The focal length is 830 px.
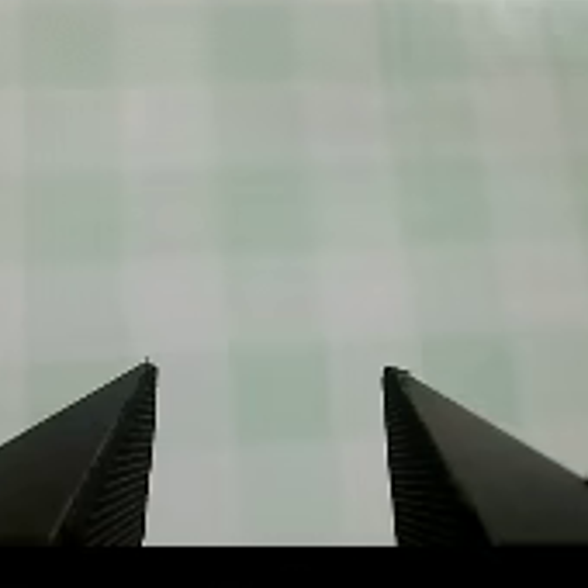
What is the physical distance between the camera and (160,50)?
13.83 inches

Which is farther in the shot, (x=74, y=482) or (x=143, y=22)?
(x=143, y=22)

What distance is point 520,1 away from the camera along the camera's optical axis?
1.241ft

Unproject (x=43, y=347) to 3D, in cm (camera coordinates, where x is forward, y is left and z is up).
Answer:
(32.0, 9.7, -2.1)

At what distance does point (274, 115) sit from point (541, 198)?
12.0 cm

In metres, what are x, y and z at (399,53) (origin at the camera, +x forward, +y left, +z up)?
(0.365, -0.047, 0.106)

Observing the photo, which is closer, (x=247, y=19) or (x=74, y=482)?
(x=74, y=482)

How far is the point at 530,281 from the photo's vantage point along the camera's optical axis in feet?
1.143

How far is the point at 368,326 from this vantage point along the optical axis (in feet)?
1.102

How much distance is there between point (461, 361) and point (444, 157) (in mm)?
88

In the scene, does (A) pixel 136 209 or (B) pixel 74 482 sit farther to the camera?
(A) pixel 136 209

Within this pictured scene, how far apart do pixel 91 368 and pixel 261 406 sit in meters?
0.067

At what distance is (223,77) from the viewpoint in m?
0.352

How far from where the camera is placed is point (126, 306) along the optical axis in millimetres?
328

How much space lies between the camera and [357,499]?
32.1cm

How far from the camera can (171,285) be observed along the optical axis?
0.332 m

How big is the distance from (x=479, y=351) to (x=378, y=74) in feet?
0.418

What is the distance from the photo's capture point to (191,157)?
343mm

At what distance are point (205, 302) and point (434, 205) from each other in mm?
105

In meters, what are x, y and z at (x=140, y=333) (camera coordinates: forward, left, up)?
(0.326, 0.060, -0.016)

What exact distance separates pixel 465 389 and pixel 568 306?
58 mm
